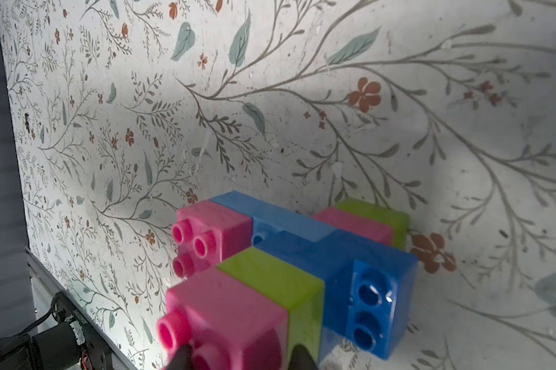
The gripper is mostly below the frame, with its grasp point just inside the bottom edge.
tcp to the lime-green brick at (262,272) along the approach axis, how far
I'd say 2.3cm.
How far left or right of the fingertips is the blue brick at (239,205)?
I'd say 0.5cm to the left.
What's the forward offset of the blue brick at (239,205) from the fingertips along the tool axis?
The blue brick at (239,205) is 7.7cm ahead.
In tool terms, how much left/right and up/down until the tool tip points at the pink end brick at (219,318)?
Move the gripper 0.8cm to the left and 1.5cm up.
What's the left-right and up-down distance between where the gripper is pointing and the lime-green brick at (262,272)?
Shift it 0.4cm to the right and 1.0cm up.
